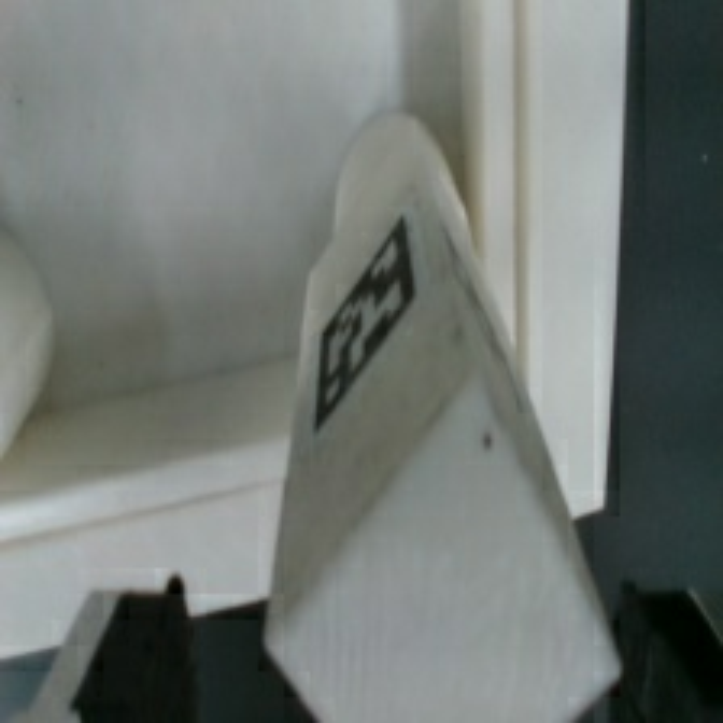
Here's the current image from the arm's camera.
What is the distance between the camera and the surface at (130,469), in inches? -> 5.2 in.
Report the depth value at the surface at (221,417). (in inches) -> 5.5 in.
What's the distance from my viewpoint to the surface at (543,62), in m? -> 0.108 m.
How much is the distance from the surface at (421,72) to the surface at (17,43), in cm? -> 10.2 cm.
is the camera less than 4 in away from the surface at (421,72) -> No.
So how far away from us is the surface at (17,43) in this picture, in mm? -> 128 mm.
